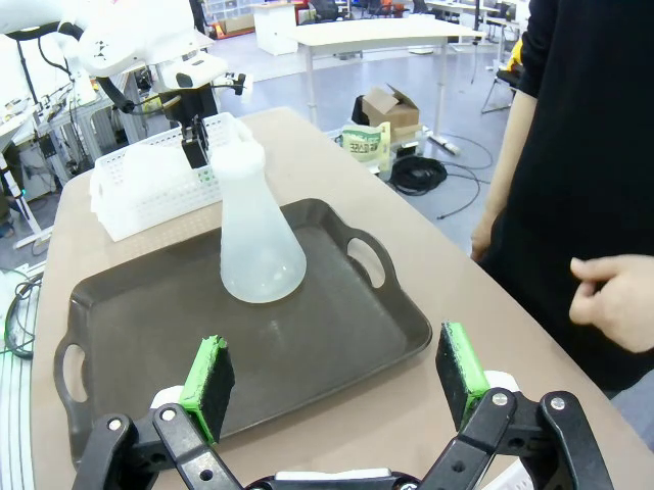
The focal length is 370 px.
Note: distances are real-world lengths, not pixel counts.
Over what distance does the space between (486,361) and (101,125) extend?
2.837m

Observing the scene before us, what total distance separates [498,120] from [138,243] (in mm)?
3126

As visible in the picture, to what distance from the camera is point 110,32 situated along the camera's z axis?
14.57 inches

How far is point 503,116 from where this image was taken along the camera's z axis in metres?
2.917

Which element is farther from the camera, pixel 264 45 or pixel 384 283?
pixel 264 45

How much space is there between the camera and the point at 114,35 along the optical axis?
0.375 meters

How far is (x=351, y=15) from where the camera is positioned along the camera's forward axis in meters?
5.166

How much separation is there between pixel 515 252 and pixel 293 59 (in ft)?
15.537

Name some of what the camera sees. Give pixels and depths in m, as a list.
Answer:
- dark brown tray (317,352): 0.375 m

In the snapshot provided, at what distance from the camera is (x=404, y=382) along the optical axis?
0.346 meters

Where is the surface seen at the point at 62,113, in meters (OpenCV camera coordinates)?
(-1.565, -0.825, 1.681)

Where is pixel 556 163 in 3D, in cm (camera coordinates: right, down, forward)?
(25.7, -10.1, 35.5)

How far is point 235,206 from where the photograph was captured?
14.02 inches

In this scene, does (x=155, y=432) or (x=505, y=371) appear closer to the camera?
(x=155, y=432)

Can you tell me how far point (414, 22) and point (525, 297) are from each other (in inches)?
90.13

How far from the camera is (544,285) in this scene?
41.3 cm

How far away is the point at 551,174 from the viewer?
366mm
